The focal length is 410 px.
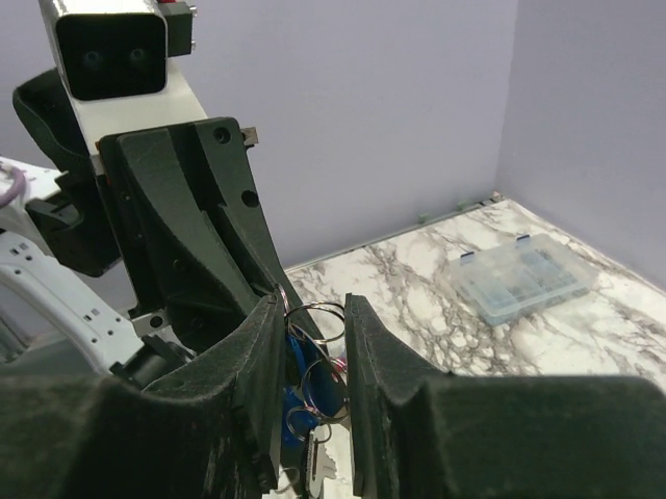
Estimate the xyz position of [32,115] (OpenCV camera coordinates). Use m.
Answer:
(-0.173, -0.078, 0.229)

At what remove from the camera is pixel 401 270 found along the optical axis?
0.776m

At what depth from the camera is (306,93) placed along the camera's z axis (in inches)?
27.11

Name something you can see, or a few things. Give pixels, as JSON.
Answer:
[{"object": "clear plastic compartment box", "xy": [520, 276]}]

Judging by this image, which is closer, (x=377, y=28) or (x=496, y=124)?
(x=377, y=28)

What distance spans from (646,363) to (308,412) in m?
0.616

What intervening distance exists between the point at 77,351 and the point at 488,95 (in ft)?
3.025

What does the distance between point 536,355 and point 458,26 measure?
581 millimetres

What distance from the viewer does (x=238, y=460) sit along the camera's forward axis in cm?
7.1

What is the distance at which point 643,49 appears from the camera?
1.936 feet

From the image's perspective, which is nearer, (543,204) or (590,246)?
(590,246)

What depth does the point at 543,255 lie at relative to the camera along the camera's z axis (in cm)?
72.7

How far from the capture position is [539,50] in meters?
0.749

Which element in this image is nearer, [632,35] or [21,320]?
[632,35]

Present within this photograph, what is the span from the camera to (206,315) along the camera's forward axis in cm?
19.2

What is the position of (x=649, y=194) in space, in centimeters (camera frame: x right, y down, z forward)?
(50.5, -9.3, 64.9)

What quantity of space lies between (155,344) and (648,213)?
2.527 ft

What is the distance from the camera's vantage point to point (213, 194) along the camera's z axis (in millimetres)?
183
